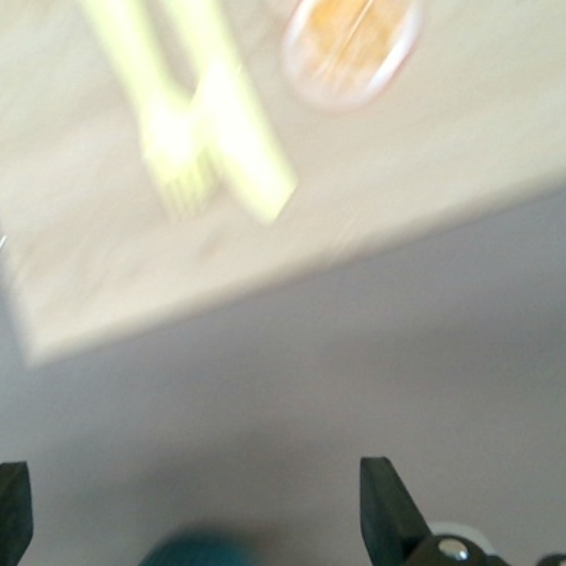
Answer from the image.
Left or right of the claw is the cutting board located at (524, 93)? Pretty sure it's right.
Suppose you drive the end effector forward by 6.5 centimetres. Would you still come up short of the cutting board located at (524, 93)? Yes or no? yes
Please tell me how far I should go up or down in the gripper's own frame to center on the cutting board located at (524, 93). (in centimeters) You need 12.7 centimetres up.
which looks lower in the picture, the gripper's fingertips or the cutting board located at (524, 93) The gripper's fingertips are lower in the picture.
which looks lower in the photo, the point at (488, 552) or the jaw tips The point at (488, 552) is lower in the photo.
